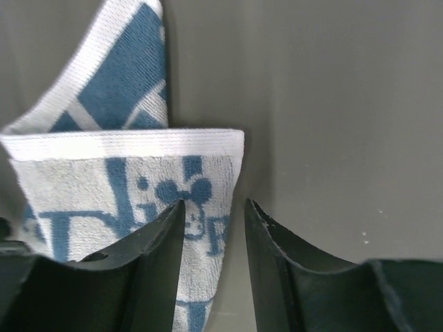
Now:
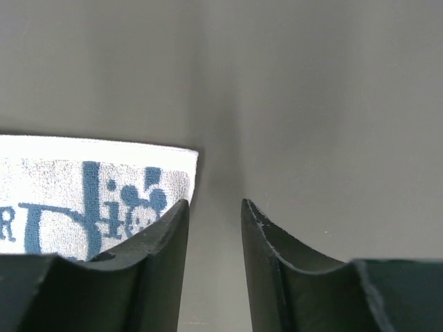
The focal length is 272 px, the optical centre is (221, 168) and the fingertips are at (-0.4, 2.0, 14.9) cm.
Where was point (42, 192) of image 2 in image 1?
[67, 197]
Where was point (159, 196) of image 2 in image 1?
[203, 187]
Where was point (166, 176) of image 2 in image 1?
[208, 164]
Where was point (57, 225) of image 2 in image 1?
[89, 231]
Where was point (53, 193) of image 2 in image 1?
[80, 197]
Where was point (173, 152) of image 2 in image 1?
[215, 135]
